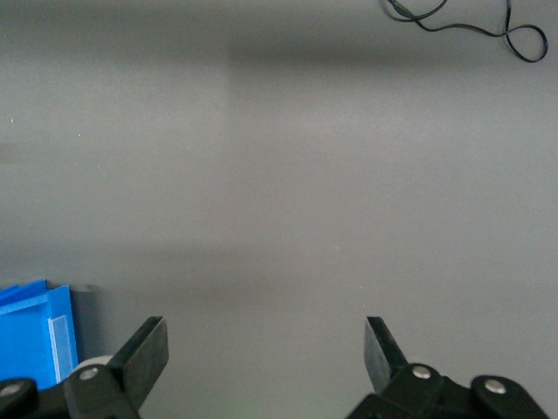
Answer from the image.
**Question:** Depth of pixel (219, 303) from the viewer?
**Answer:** Its depth is about 63.9 cm.

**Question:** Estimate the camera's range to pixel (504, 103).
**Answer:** That's 57.4 cm.

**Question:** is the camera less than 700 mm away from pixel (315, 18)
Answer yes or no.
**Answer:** Yes.

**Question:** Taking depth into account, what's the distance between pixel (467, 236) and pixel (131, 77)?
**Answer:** About 66.5 cm, straight-line.

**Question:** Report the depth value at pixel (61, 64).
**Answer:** Depth: 58.2 cm.

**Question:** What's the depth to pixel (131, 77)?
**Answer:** It's 58.3 cm away.

